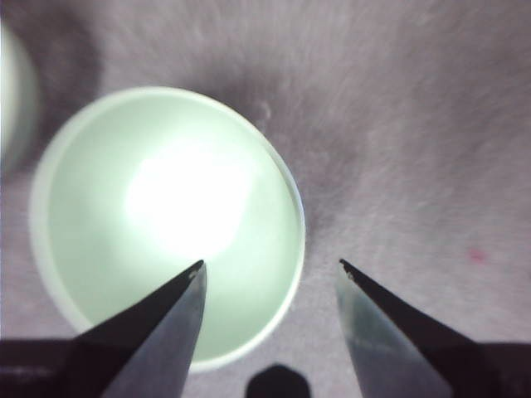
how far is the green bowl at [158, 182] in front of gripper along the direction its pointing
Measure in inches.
Around 4.1 inches to go.
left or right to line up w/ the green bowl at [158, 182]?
Looks like left.
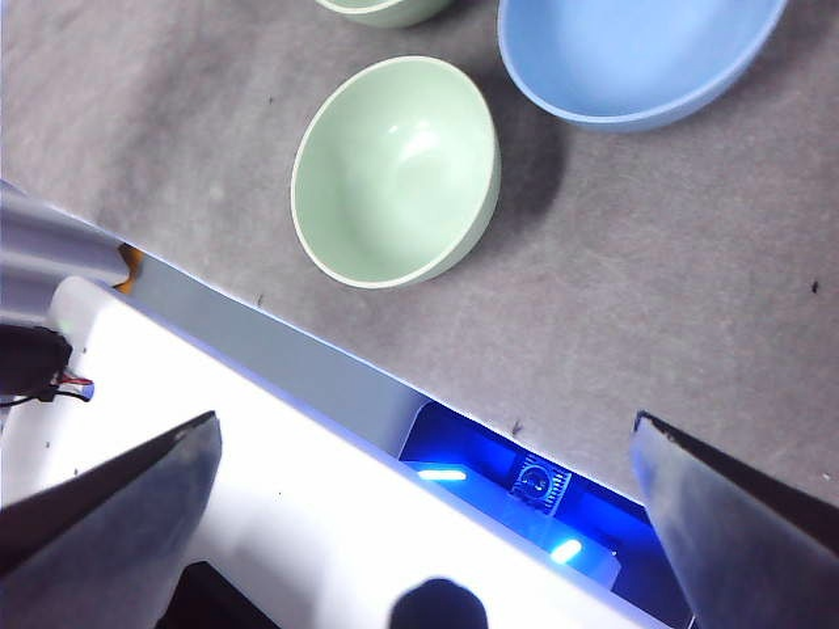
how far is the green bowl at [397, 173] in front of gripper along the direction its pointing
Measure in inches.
Around 11.3 inches to go.
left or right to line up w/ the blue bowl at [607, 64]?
Looks like right.
